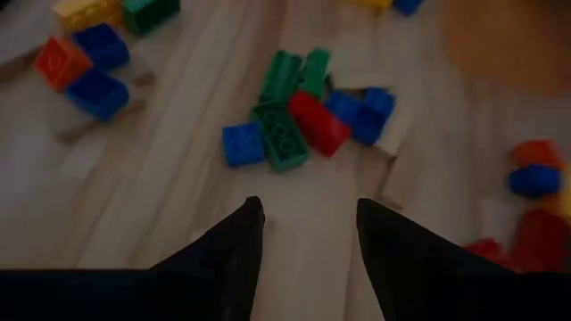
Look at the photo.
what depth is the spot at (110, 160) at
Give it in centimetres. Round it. Around 25 centimetres.
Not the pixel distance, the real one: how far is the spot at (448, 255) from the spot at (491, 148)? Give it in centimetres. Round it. approx 35 centimetres
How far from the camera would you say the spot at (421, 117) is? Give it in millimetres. Roughly 339 millimetres.
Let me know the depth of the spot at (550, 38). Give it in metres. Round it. Depth: 0.45 metres.
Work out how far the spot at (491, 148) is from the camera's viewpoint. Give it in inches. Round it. Roughly 13 inches from the viewpoint.
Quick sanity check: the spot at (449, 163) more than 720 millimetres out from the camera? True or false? False.
